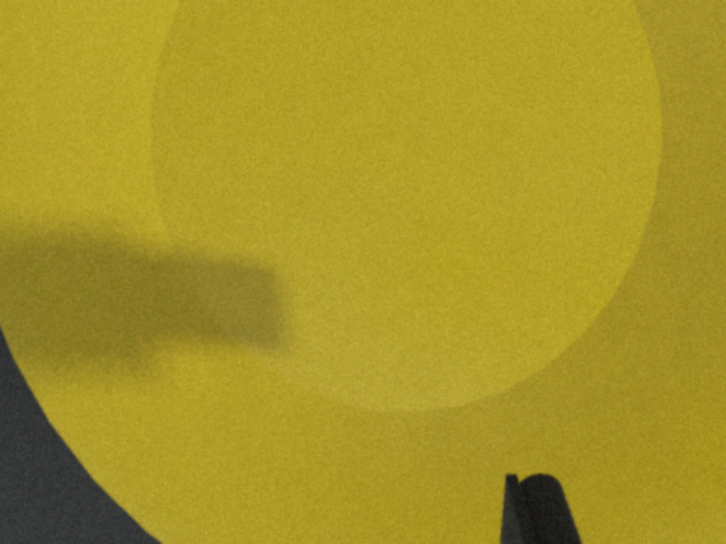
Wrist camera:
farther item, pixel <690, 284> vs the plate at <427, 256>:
the plate at <427, 256>
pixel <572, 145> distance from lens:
15.8 cm
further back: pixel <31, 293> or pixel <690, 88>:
pixel <31, 293>
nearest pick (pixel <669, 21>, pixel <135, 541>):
pixel <669, 21>
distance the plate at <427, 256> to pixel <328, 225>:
2.3 cm
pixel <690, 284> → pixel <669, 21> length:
4.6 cm
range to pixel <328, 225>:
18.1 cm
